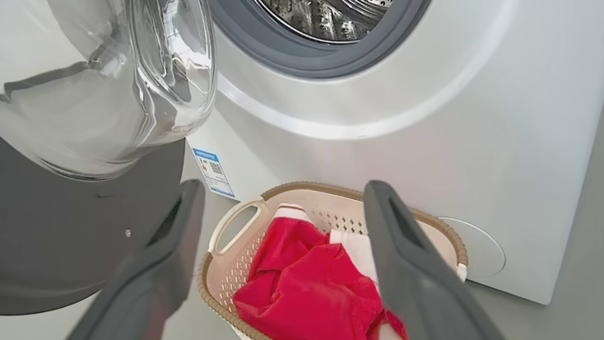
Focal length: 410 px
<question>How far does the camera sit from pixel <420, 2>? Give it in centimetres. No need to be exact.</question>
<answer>Looks like 37 cm.</answer>
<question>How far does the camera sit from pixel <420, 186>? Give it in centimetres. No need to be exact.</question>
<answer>Looks like 49 cm.</answer>
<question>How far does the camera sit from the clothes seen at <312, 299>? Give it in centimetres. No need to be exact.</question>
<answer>Looks like 46 cm.</answer>
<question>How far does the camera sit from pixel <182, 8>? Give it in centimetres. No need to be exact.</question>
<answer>Looks like 35 cm.</answer>
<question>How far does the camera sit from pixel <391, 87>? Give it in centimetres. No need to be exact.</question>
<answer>Looks like 45 cm.</answer>
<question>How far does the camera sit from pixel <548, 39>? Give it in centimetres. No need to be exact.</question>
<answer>Looks like 32 cm.</answer>
